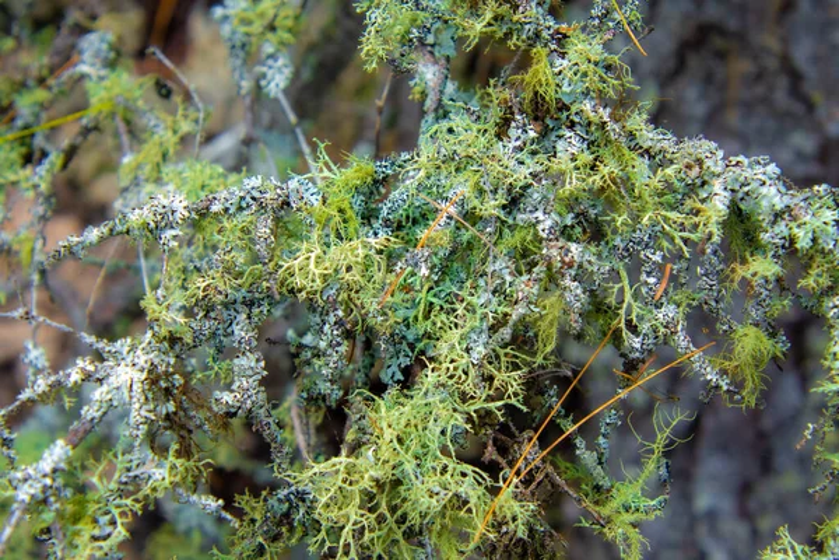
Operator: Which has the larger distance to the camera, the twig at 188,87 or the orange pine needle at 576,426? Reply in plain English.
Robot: The twig is the more distant one.
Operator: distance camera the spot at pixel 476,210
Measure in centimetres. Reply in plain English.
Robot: The depth is 21.4 cm.
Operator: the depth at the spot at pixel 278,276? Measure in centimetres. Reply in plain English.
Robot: Somewhere near 21.4 cm.
